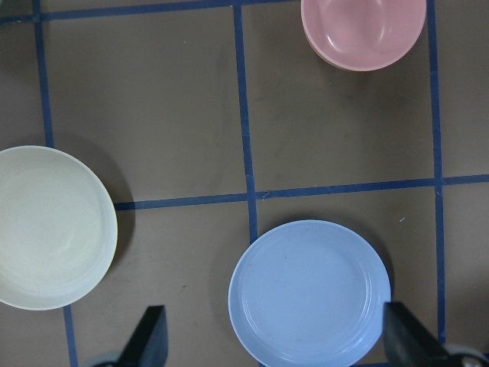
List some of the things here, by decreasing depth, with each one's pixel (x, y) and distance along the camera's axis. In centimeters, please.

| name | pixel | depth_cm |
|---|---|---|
| blue plate | [305, 293] | 46.0 |
| white plate | [58, 221] | 44.3 |
| pink bowl | [355, 35] | 43.0 |

